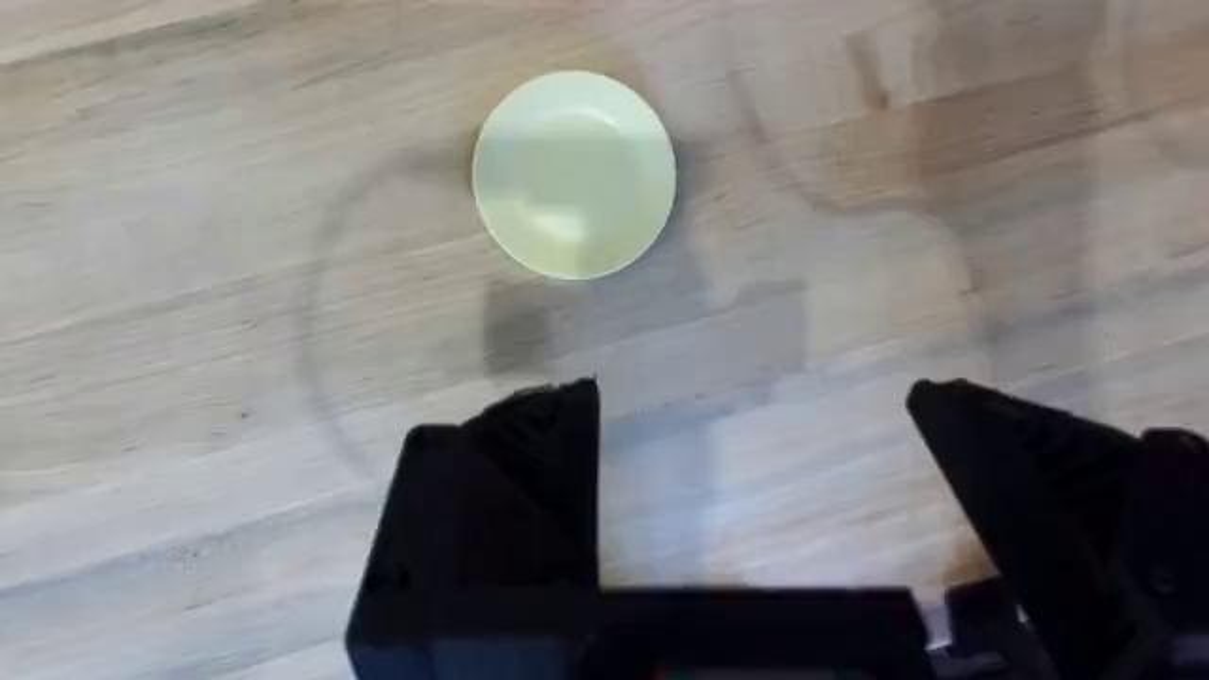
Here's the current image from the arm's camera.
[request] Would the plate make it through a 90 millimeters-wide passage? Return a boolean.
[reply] False
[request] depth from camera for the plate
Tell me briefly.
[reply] The depth is 393 millimeters.
